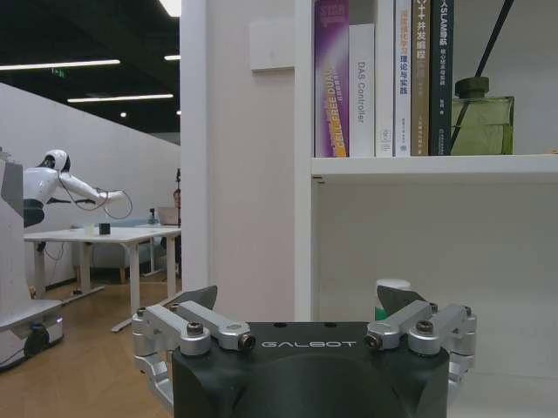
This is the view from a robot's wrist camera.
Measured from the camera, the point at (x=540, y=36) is 54 centimetres away.
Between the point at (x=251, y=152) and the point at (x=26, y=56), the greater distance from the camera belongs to the point at (x=26, y=56).
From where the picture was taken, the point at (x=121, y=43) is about 509 centimetres away.
